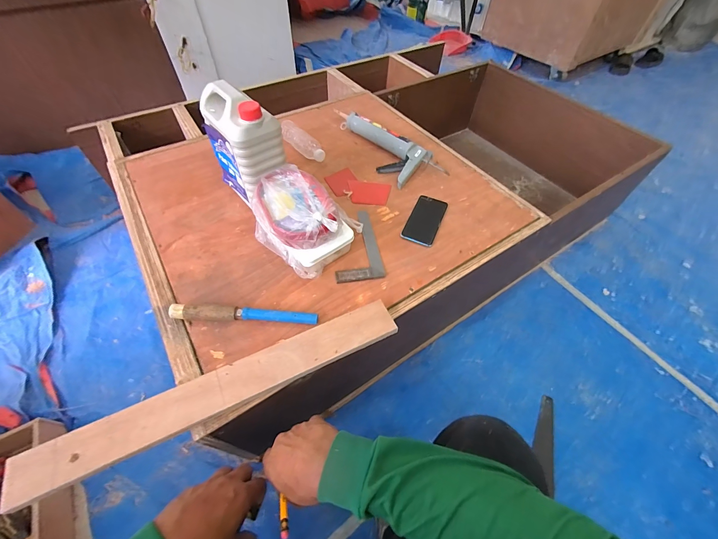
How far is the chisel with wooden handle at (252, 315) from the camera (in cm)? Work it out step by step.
Opposite edges: (168, 311), (318, 316)
Real size parallel to the image plane ≈ 27.4 cm
Size in the image = sqrt((318 - 168)^2 + (316 - 311)^2) = 150 px
Focal length ≈ 310 px
Depth = focal length * real size / size in the image = 310 * 27.4 / 150 = 56.6 cm
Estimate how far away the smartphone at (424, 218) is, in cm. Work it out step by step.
Opposite edges: (433, 198), (415, 243)
Real size parallel to the image plane ≈ 11.6 cm
Size in the image = sqrt((433 - 415)^2 + (243 - 198)^2) = 48 px
Depth = focal length * real size / size in the image = 310 * 11.6 / 48 = 74.9 cm
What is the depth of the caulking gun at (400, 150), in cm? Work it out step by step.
Opposite edges: (335, 110), (448, 173)
Real size parallel to the image plane ≈ 37.0 cm
Size in the image = sqrt((448 - 335)^2 + (173 - 110)^2) = 129 px
Depth = focal length * real size / size in the image = 310 * 37.0 / 129 = 88.9 cm
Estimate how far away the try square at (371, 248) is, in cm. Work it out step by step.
Opposite edges: (360, 210), (360, 281)
Real size parallel to the image plane ≈ 15.7 cm
Size in the image = 281 - 210 = 71 px
Depth = focal length * real size / size in the image = 310 * 15.7 / 71 = 68.5 cm
